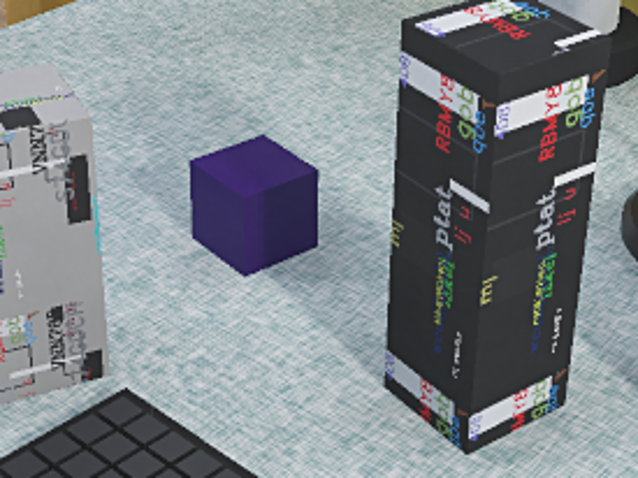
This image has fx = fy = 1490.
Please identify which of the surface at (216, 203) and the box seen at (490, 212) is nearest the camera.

The box seen at (490, 212)

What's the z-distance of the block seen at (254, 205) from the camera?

85.0 cm

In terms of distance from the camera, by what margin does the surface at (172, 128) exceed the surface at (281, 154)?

13.6 cm

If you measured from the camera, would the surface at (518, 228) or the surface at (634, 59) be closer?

The surface at (518, 228)

